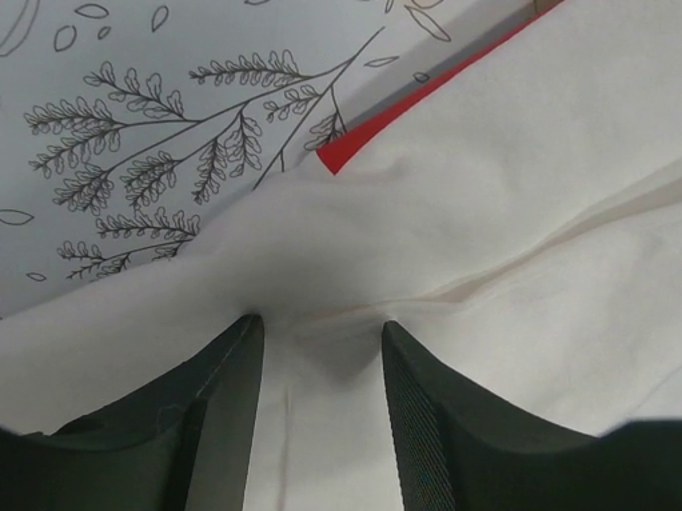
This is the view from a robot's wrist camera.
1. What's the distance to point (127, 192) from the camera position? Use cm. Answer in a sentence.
The estimated depth of point (127, 192) from the camera is 13 centimetres.
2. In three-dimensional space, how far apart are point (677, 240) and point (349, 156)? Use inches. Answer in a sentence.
Point (349, 156) lies at a distance from point (677, 240) of about 4 inches.
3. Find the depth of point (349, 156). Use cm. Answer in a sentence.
Along the camera's viewing axis, point (349, 156) is 13 centimetres out.
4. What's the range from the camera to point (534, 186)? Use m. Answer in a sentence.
Point (534, 186) has a depth from the camera of 0.14 metres.
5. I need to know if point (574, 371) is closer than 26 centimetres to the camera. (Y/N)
Y
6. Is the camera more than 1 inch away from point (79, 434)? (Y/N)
Y
